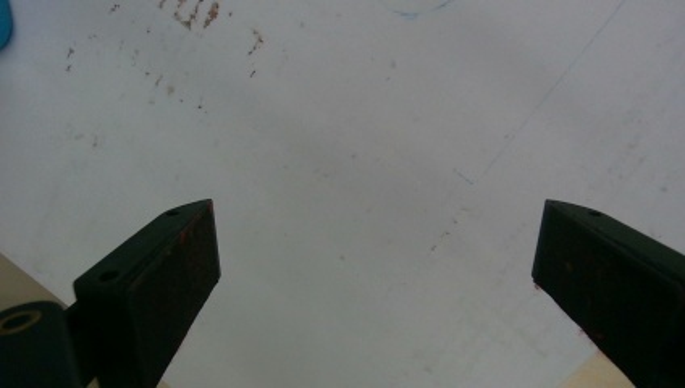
Which one is more in the foreground, the spot at <511, 277> or the spot at <551, 235>?
spot at <551, 235>
Compared with the spot at <315, 113>, is the spot at <223, 367> farther from the camera?
Yes.
the depth at the spot at <26, 246>? Answer in inches. Digits only.
9.5
Estimate the camera's range to the spot at <480, 154>. Answer in inches. Digits only.
7.4
